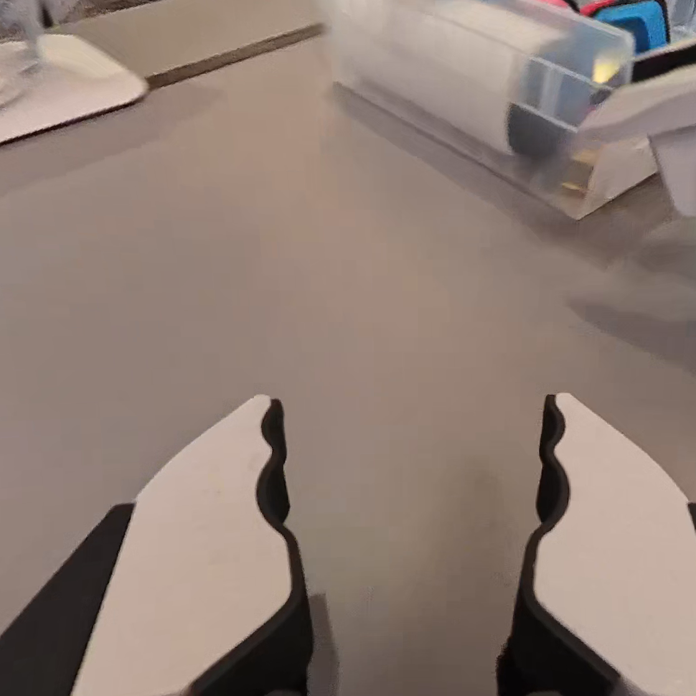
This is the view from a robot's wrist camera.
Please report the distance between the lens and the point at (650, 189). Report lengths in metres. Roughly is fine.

Around 0.34 m.

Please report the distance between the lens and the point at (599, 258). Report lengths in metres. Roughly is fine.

Around 0.30 m.

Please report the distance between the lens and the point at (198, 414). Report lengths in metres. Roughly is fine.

Around 0.24 m.

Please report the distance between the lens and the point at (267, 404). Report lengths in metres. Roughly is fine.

Around 0.12 m.

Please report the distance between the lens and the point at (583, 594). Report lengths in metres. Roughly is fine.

Around 0.06 m.

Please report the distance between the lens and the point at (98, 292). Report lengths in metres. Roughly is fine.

Around 0.30 m.

